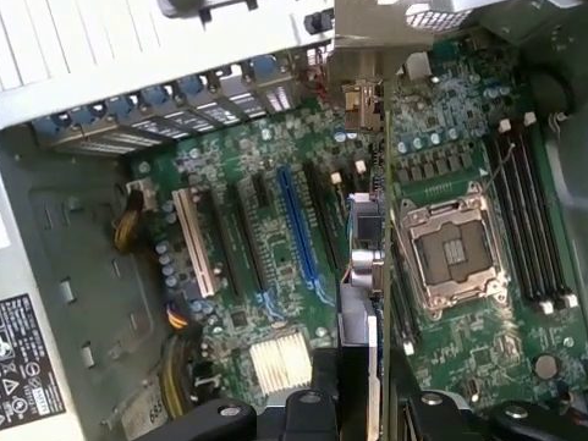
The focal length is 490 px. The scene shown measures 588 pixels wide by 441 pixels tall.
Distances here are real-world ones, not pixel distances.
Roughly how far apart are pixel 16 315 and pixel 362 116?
20.4 centimetres

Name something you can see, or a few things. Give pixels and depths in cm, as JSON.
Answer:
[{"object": "gpu", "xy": [366, 264], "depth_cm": 15.9}, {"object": "motherboard", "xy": [472, 150], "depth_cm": 37.2}]

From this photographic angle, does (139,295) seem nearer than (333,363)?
No

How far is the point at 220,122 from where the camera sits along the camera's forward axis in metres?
0.355

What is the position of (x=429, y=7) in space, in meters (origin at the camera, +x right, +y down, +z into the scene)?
(0.065, -0.101, 0.224)

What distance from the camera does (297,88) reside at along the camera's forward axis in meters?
0.327

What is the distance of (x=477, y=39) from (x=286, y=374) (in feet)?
0.970

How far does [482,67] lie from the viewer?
367mm

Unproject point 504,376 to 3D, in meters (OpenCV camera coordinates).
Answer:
(0.173, 0.129, 0.387)

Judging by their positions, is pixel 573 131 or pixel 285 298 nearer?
pixel 573 131

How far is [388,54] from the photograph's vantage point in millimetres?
138

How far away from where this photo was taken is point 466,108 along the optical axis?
370mm

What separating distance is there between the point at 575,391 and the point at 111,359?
0.359 metres

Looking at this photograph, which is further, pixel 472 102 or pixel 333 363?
pixel 472 102

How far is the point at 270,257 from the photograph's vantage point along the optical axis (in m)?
0.388

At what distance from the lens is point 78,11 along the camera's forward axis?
402 mm

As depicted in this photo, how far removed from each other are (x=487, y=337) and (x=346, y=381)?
0.931 ft

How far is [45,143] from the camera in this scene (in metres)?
0.281
